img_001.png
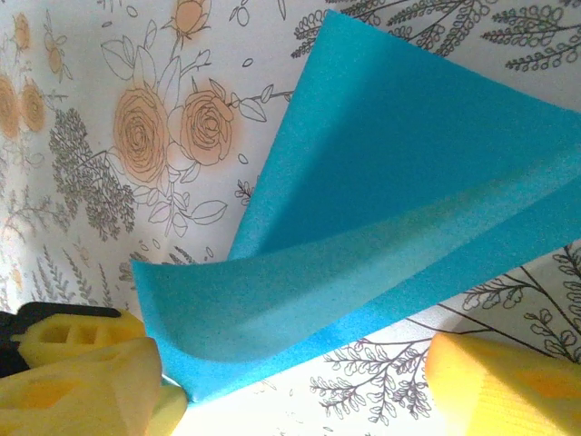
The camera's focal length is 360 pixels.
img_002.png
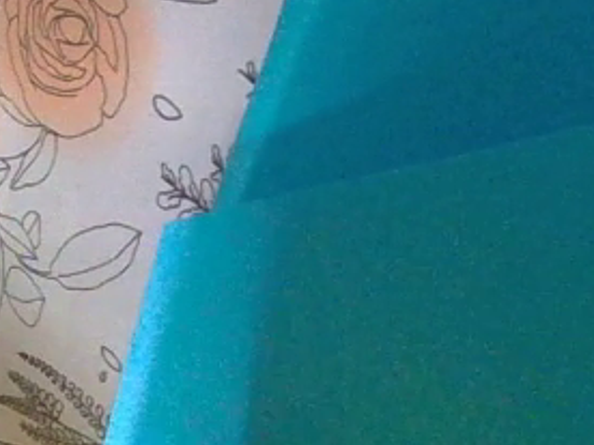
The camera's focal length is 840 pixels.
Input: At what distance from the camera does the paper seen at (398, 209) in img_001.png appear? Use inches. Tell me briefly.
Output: I'd estimate 3.4 inches.
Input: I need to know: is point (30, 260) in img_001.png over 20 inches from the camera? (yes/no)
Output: No
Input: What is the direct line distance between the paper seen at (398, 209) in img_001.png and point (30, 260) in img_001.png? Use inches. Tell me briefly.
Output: Straight line: 10.8 inches.
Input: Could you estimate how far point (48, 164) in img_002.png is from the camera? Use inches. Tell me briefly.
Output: It's about 4.7 inches away.
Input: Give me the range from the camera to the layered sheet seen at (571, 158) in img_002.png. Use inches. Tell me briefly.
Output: 2.7 inches, roughly.
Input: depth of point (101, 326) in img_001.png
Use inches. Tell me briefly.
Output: Its depth is about 6.0 inches.
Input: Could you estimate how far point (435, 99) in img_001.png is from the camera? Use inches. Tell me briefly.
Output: Maybe 3.1 inches.
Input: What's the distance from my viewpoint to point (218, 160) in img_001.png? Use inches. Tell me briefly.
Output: 4.9 inches or so.
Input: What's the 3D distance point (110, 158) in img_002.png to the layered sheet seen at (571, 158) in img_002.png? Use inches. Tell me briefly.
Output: roughly 2.5 inches
